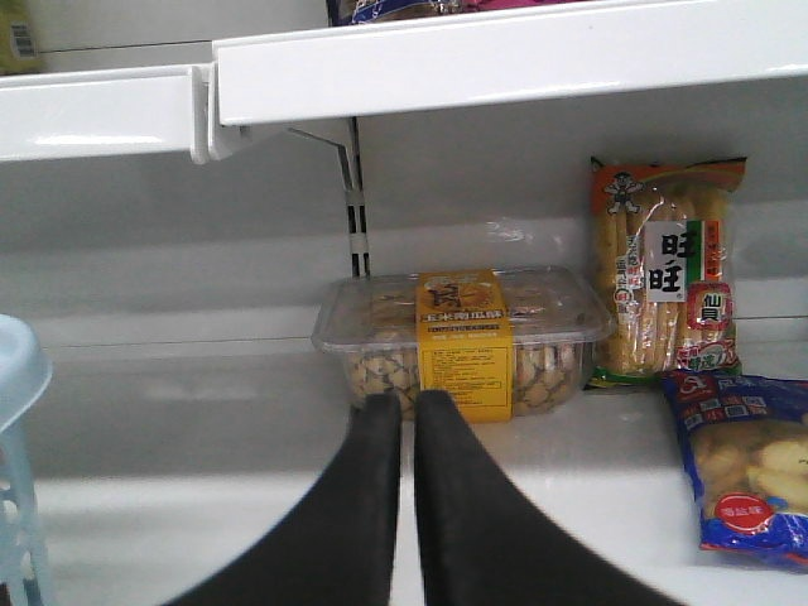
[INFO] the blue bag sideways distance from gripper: Right 22.3 cm
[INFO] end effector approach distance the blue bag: 23.1 cm
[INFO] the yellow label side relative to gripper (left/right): Right
